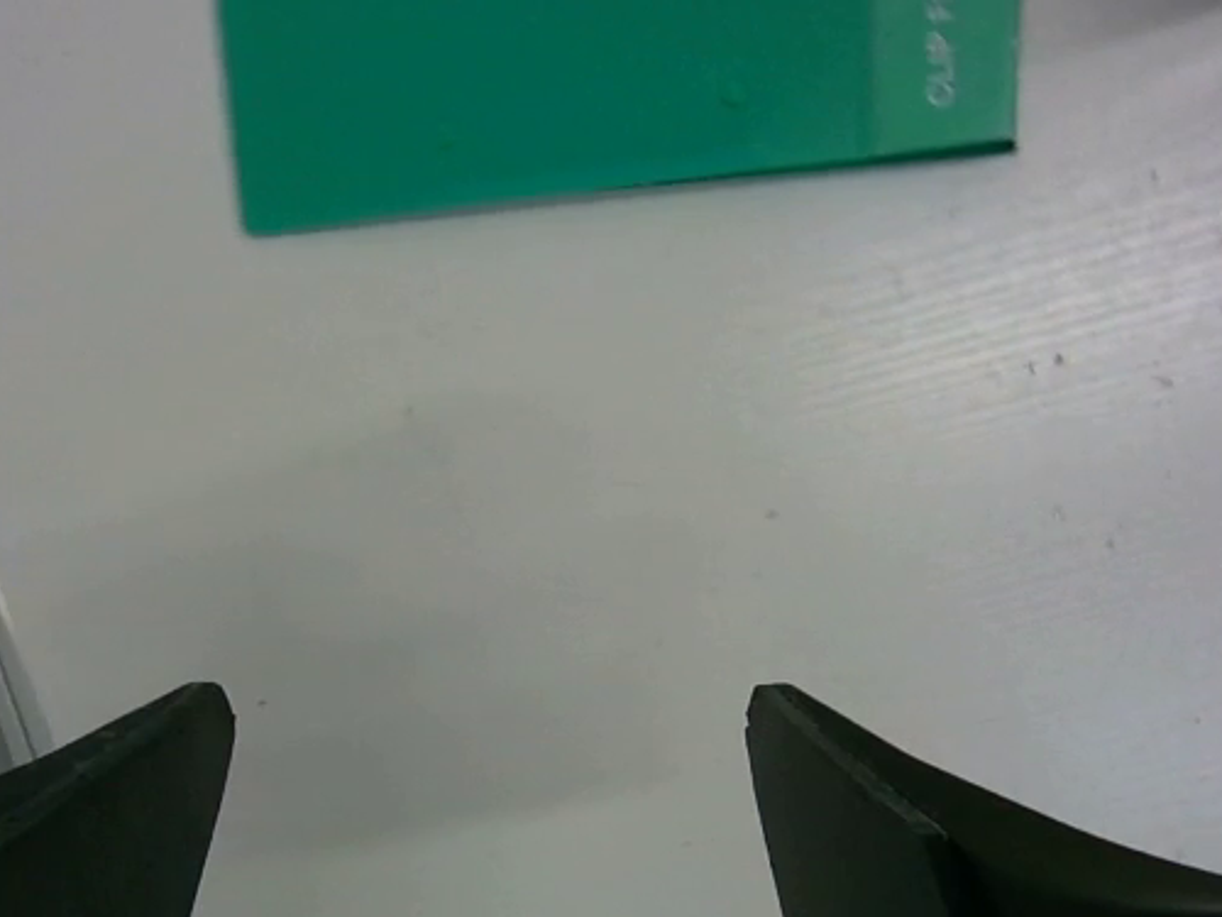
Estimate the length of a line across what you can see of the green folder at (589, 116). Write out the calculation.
True size ≈ 23.6 cm
Opposite edges: (233, 116), (1013, 116)
Size in pixels = 1013 − 233 = 780 px
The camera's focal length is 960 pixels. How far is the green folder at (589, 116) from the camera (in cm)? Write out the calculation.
Depth = focal length × true size ÷ size in pixels = 960 × 23.6 ÷ 780 = 29.0 cm
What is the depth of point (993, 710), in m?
0.304
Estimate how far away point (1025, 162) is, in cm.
27.4
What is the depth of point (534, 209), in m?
0.301
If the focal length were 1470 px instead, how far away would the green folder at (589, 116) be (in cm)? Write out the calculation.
Depth = focal length × true size ÷ size in pixels = 1470 × 23.6 ÷ 780 = 44.5 cm
